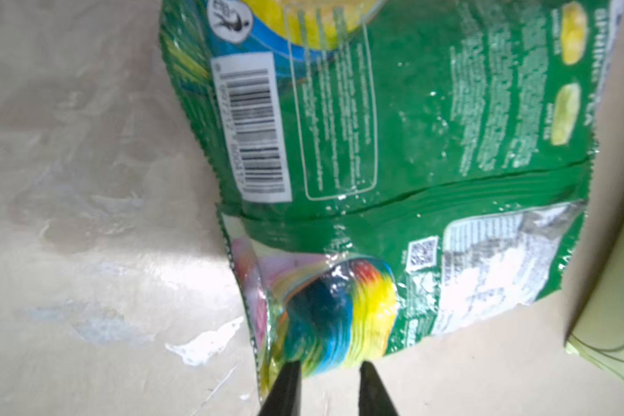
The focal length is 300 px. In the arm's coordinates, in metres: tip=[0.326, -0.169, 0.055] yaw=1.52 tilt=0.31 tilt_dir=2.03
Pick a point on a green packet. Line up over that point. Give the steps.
Green packet: pixel (391, 120)
Where the gripper would land: (300, 301)
Error right in the picture ~ 0.018 m
Error up in the picture ~ 0.073 m
Picture right, in the arm's axes = (cos(yaw), sin(yaw)) = (cos(1.52), sin(1.52)) = (0.051, 0.999)
Picture up, in the arm's axes = (-sin(yaw), cos(yaw)) = (-0.999, 0.051)
Move = error right * picture right + error up * picture up = 0.018 * (0.051, 0.999) + 0.073 * (-0.999, 0.051) = (-0.072, 0.022) m
New position = tip + move = (0.326, -0.169) + (-0.072, 0.022) = (0.254, -0.147) m
Distance to move = sqrt((-0.072)**2 + 0.022**2) = 0.075 m
Lined up before moving (within 0.02 m)? 0.075 >= 0.02, so no
